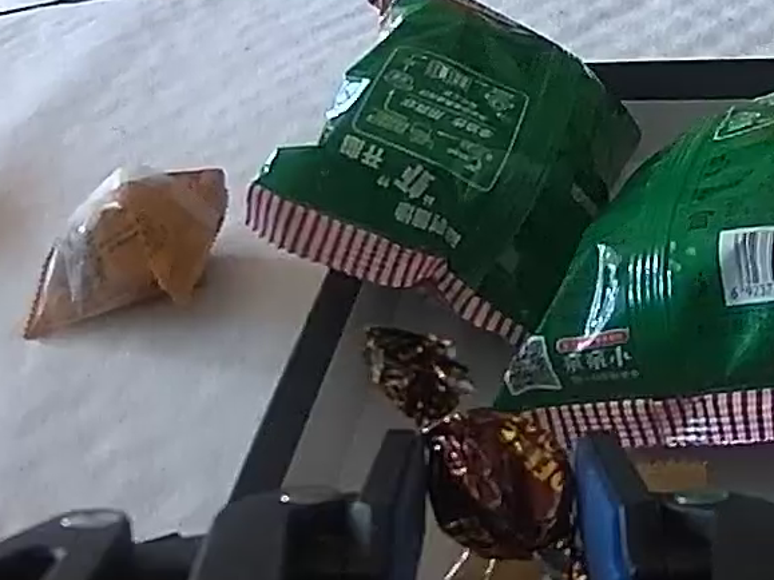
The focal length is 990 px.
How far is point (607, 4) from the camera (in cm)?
48.3
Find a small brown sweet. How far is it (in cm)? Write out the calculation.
Pixel: (139, 237)
Edges: (104, 180), (135, 302)
Size in the image = sqrt((135 - 104)^2 + (302 - 180)^2) = 126 px
Actual size: about 4.4 cm
Distance from the camera = focal length * actual size / size in the image = 990 * 4.4 / 126 = 34.6 cm
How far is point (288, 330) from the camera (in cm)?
31.9
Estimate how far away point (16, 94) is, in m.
0.508
